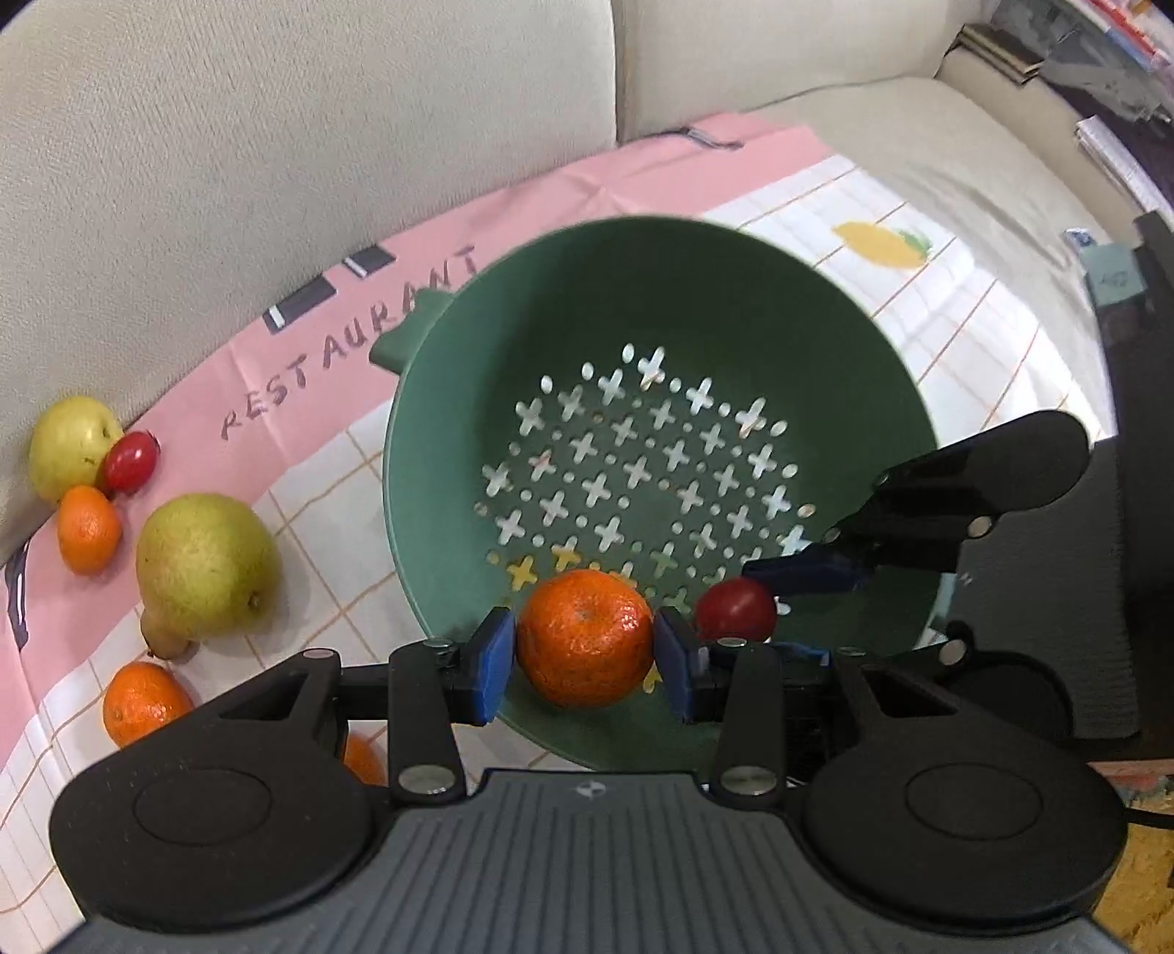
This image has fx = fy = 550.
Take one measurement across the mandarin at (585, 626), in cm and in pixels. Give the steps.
Physical size ≈ 4.0 cm
Opposite edges: (585, 569), (585, 708)
Size in pixels = 708 − 569 = 139 px
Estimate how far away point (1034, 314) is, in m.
0.329
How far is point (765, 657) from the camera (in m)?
0.099
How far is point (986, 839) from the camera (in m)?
0.041
